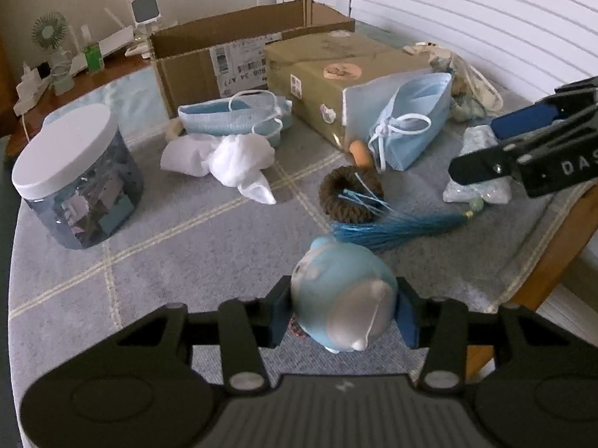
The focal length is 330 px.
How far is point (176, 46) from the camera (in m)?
0.352
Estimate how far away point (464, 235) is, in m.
0.204
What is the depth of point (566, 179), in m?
0.117
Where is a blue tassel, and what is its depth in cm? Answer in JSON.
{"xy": [396, 226], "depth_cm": 20.0}
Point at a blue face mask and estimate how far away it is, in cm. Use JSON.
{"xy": [415, 114], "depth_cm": 21.7}
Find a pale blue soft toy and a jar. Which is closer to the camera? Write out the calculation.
Pale blue soft toy: pixel (344, 290), depth: about 11.6 cm
Jar: pixel (77, 174), depth: about 16.0 cm
Depths: 11.6 < 16.0
Closer to the camera: pale blue soft toy
